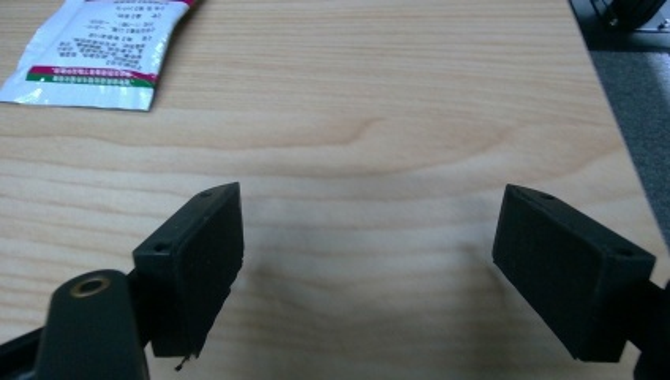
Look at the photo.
Give me the range from the camera to the white printed sachet. (Unit: centimeters) A rough figure will do. Return JSON. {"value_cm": 15}
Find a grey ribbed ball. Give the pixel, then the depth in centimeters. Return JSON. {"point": null, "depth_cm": null}
